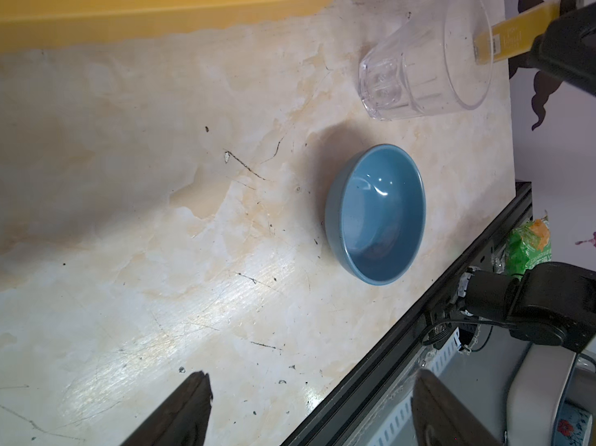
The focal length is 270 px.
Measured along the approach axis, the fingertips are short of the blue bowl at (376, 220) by 8 in.
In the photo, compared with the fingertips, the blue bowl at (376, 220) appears higher.
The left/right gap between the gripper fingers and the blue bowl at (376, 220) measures 3 in to the right.
